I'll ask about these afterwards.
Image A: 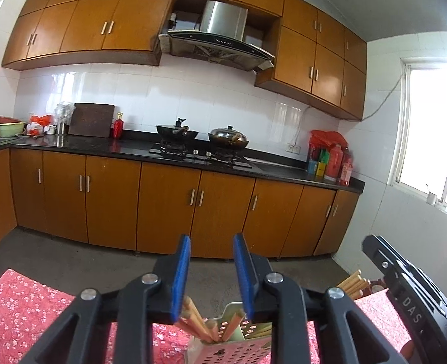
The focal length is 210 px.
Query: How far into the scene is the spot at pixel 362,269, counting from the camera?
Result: Somewhere near 1.45 m.
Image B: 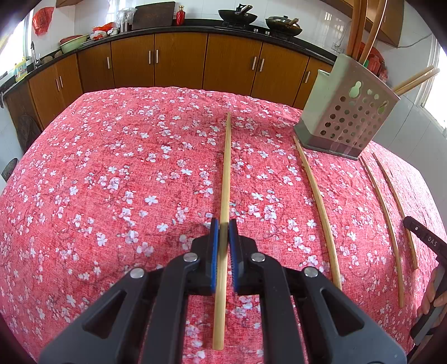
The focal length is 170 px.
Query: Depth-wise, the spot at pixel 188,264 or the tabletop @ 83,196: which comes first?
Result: The closer one is the spot at pixel 188,264.
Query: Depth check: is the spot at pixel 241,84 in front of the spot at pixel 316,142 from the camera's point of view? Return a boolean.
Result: false
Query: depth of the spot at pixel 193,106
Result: I'd estimate 0.24 m.
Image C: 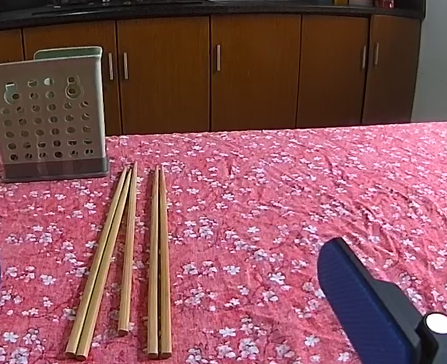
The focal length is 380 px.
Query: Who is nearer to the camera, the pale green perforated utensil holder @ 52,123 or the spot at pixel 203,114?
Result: The pale green perforated utensil holder @ 52,123 is closer to the camera.
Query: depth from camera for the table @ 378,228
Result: Approximately 0.35 m.
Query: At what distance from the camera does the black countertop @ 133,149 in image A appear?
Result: About 1.25 m from the camera.
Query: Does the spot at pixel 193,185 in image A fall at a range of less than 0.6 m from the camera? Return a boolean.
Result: false
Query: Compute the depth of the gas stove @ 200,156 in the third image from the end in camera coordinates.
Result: That's 1.39 m.
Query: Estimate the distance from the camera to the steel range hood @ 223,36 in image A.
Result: I'd say 1.13 m.
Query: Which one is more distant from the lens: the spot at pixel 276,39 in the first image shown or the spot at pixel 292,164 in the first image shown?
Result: I'd go with the spot at pixel 292,164 in the first image shown.
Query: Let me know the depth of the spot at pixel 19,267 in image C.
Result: 0.28 m, roughly.
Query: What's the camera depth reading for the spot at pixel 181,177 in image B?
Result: The depth is 0.15 m.
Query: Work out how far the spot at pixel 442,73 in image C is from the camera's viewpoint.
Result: 1.64 m or so.
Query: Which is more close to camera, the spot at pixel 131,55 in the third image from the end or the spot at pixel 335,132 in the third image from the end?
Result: Going with the spot at pixel 131,55 in the third image from the end.
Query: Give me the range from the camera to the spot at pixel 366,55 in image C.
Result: 1.67 m, roughly.
